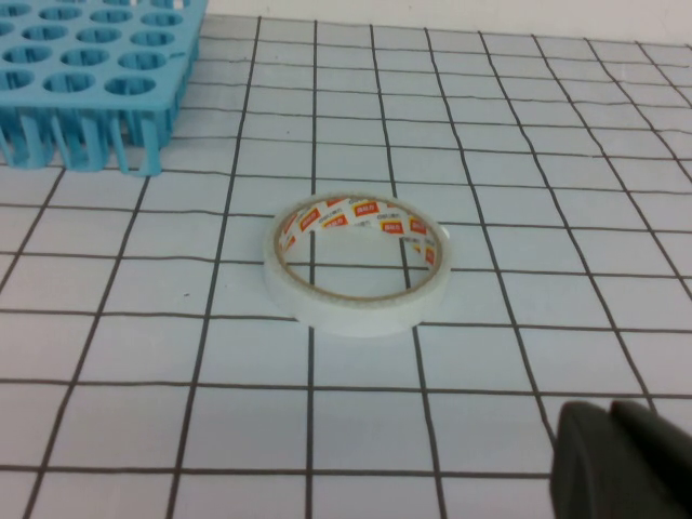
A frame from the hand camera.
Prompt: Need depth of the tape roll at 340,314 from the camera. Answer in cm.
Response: Around 28.8 centimeters.

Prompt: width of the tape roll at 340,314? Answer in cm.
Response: Around 8.8 centimeters.

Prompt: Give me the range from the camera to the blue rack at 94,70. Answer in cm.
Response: Around 36.2 centimeters.

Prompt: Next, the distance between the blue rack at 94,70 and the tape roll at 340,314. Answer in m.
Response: Around 0.200 meters.

